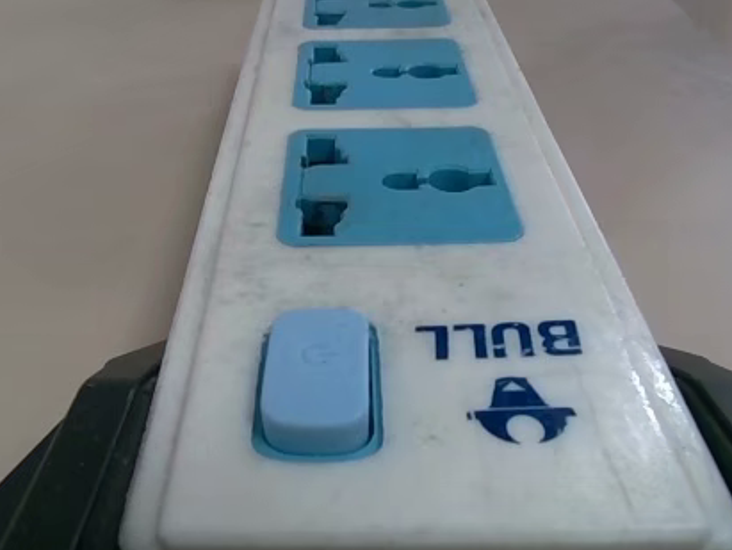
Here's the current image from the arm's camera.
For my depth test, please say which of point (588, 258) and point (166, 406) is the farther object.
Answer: point (588, 258)
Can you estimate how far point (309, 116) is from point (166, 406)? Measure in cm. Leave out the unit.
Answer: 6.7
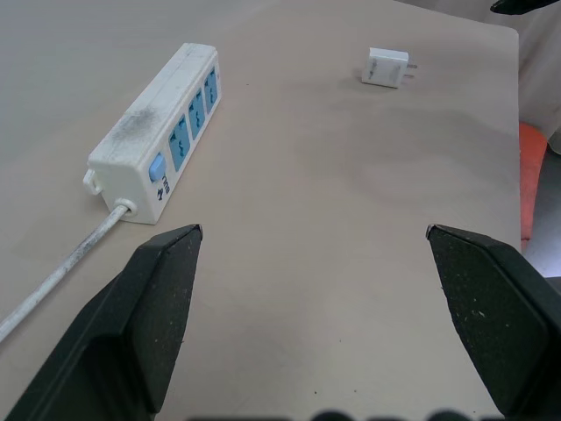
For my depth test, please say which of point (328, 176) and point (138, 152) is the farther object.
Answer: point (328, 176)
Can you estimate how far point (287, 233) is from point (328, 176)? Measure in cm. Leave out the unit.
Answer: 7.3
